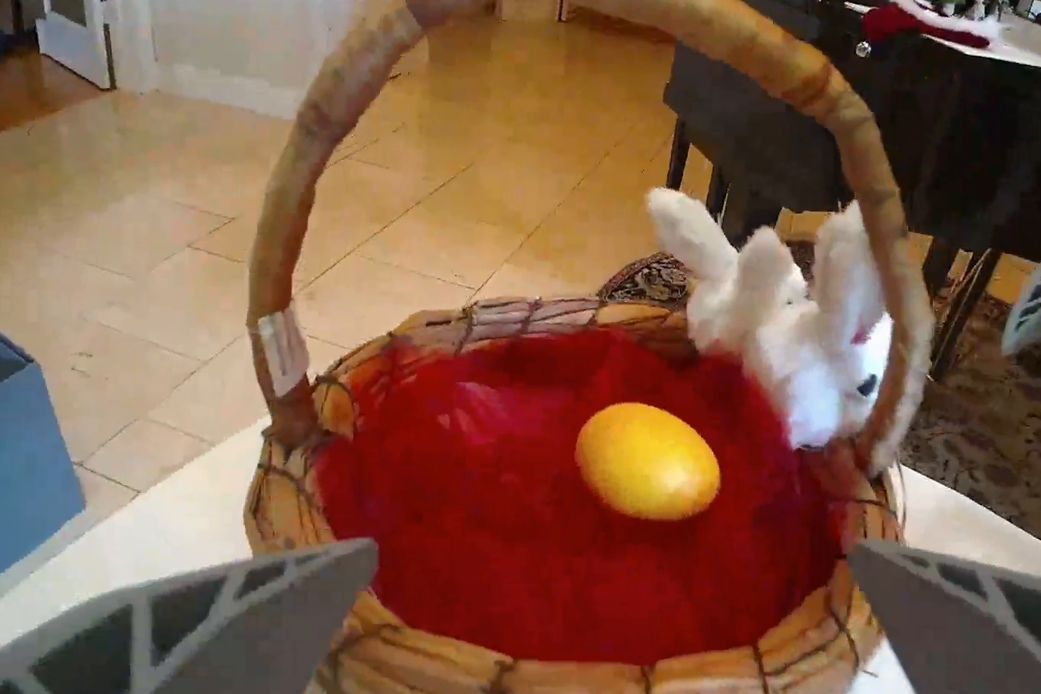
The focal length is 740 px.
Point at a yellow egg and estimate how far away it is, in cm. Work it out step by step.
Pixel: (648, 461)
Opposite edges: (577, 441), (720, 486)
Apparent size = sqrt((720 - 577)**2 + (486 - 441)**2) = 150 px
Actual size ~ 5.4 cm
Distance = focal length * actual size / apparent size = 740 * 5.4 / 150 = 26.6 cm
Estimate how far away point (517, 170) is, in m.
2.804
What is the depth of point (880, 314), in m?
0.249
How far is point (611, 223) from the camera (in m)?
2.591
